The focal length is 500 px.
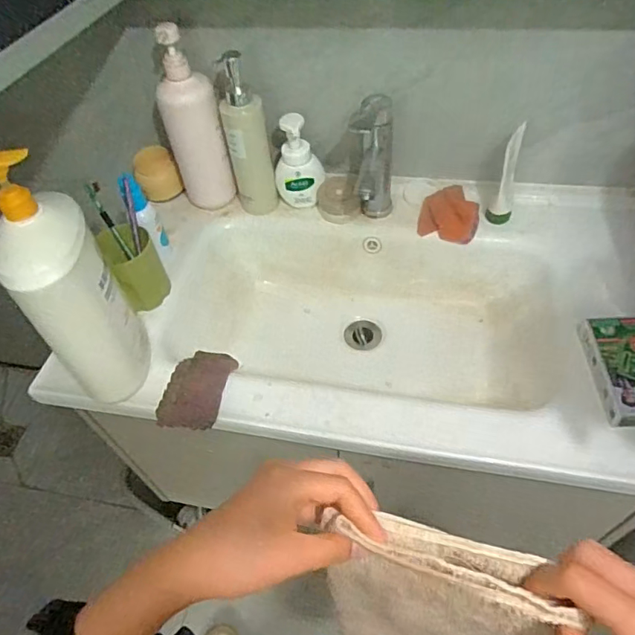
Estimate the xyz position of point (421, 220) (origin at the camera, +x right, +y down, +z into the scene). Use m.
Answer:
(0.163, -0.152, 0.781)

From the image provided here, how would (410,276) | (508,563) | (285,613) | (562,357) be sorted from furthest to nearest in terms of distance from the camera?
(285,613), (410,276), (562,357), (508,563)

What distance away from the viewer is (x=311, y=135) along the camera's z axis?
807 mm

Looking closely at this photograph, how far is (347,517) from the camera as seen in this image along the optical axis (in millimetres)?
299

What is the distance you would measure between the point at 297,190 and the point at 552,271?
0.411m

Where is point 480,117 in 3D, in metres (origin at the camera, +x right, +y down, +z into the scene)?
(0.240, -0.293, 0.732)

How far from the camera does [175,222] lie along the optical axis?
84.7 cm

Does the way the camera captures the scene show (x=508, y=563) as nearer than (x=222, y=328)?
Yes

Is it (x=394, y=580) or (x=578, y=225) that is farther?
(x=578, y=225)

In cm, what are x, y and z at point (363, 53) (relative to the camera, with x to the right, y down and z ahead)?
(6.6, -37.9, 71.6)

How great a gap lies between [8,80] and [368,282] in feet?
1.871

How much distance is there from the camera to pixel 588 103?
696 mm

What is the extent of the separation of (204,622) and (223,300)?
86.7cm

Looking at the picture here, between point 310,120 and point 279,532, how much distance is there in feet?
2.210

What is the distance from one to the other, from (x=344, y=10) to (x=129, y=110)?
1.379 ft

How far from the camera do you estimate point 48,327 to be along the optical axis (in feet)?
1.695

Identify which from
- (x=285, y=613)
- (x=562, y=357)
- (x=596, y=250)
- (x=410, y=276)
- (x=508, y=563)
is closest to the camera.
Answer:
(x=508, y=563)

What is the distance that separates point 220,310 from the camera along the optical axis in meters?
0.818

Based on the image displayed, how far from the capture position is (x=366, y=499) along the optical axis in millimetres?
315

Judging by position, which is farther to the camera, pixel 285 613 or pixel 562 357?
pixel 285 613

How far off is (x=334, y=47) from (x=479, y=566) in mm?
688

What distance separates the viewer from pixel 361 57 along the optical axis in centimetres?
72.0

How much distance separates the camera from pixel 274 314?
0.858 metres
